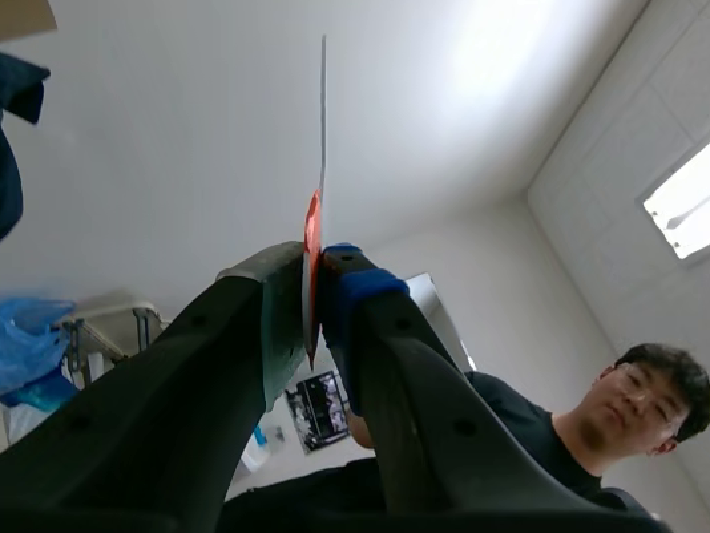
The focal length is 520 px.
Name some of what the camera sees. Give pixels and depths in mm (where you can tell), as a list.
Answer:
- person [597, 427]
- thin sheet [322, 133]: 1579 mm

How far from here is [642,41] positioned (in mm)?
1550

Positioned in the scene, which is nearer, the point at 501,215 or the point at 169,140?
the point at 169,140

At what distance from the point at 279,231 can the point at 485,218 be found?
3.606 feet

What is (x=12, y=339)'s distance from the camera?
1.645 metres

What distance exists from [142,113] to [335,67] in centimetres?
49.8

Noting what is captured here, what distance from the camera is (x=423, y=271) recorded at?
250.9 centimetres

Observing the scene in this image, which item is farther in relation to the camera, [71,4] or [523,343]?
[523,343]

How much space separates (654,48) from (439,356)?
182.6 cm

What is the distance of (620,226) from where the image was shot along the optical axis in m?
1.998

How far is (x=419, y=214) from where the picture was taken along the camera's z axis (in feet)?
7.715

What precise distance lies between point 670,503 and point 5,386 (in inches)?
102.05

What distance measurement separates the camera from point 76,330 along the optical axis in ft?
6.097

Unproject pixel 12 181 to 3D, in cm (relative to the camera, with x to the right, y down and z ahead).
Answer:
(-40.3, -10.0, 61.0)

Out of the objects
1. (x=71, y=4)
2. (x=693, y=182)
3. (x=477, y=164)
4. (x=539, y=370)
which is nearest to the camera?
(x=71, y=4)

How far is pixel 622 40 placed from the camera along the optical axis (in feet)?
5.364

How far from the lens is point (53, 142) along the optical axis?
122.8 cm

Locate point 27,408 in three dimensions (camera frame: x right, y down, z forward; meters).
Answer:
(-1.161, 0.503, 1.859)
